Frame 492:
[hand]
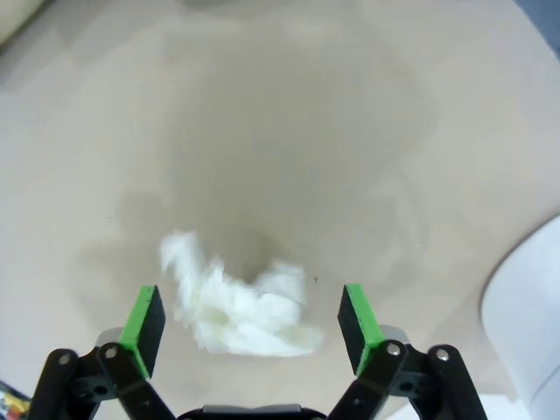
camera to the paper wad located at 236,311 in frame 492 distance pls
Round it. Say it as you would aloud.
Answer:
Fifteen centimetres
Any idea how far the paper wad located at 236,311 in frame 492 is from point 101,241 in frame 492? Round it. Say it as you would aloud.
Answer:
Nine centimetres
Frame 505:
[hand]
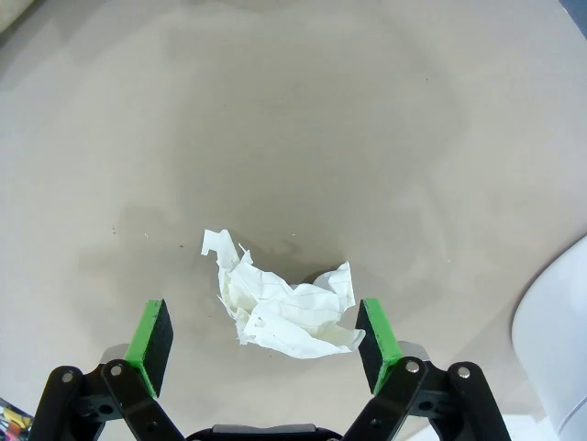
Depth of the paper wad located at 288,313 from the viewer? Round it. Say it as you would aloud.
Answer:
Fifteen centimetres
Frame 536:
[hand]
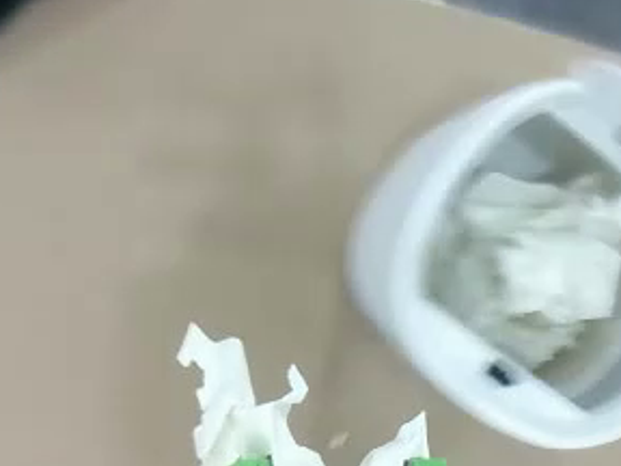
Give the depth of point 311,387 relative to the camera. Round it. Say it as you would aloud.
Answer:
Forty-one centimetres
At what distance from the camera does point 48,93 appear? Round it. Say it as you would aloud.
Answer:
Thirty-nine centimetres
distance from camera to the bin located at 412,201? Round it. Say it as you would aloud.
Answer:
Twenty-eight centimetres
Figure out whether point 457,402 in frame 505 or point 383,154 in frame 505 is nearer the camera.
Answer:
Point 457,402 in frame 505
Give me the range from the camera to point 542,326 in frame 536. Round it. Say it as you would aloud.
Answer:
Thirty-five centimetres
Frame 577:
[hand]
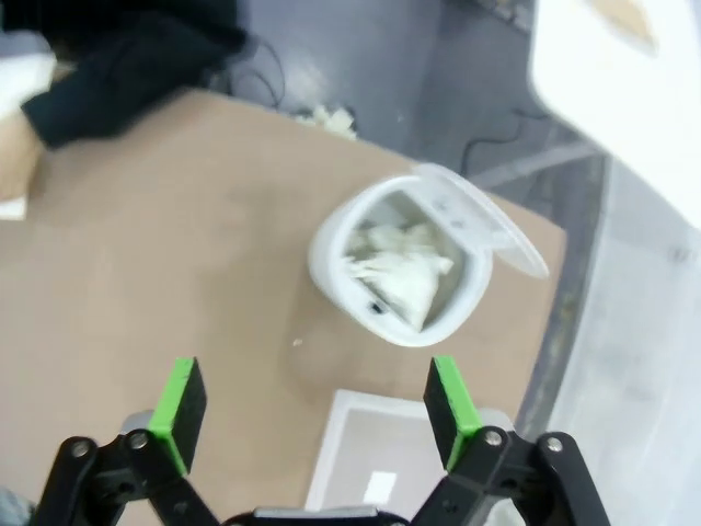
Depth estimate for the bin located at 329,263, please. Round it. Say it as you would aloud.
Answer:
Thirty-one centimetres
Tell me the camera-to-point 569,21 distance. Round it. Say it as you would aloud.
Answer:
Fifty-two centimetres
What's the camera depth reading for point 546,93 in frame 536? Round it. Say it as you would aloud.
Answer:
Twenty-eight centimetres
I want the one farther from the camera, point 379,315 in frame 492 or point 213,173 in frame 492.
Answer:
Point 379,315 in frame 492
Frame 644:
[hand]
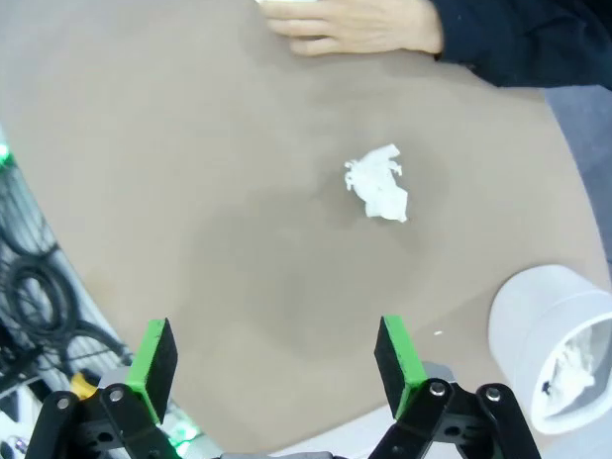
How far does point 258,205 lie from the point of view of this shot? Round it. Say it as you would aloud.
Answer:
Thirty-seven centimetres
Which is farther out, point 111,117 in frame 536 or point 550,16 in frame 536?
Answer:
Point 550,16 in frame 536
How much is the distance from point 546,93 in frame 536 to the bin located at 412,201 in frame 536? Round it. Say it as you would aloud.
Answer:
Six centimetres
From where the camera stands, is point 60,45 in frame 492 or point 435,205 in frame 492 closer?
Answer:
Point 60,45 in frame 492
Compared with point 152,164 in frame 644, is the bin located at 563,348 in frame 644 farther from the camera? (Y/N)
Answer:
N
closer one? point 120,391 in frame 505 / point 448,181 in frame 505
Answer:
Point 120,391 in frame 505
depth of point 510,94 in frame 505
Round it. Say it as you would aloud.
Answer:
Twelve centimetres
